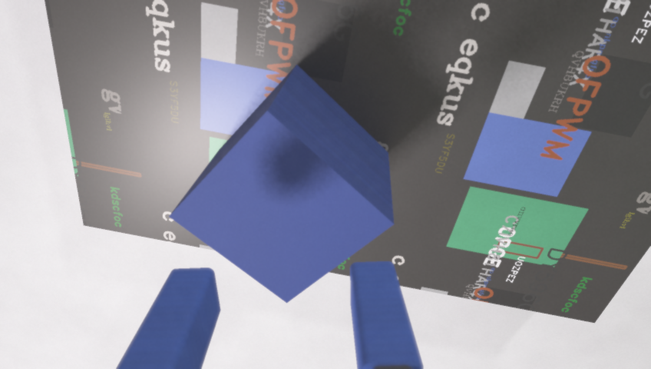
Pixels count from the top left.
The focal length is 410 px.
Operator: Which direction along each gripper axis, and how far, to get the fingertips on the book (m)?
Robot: 0.05 metres right; 0.03 metres up; 0.07 metres forward.
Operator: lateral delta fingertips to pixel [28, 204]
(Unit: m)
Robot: 0.15 metres left.
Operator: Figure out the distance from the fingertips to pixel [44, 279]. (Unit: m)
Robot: 0.22 metres.
